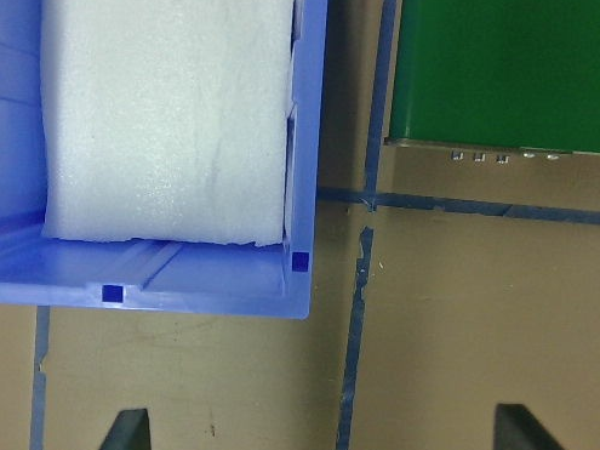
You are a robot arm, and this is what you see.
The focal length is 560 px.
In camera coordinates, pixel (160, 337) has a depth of 0.425 m.
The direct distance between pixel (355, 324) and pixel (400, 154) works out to 0.132 m.
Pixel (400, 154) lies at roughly 0.415 m from the camera.
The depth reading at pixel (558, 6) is 0.338 m.
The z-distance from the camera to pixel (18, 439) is 0.430 m.
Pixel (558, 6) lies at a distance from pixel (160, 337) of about 0.348 m.
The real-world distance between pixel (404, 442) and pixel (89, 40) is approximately 0.374 m.
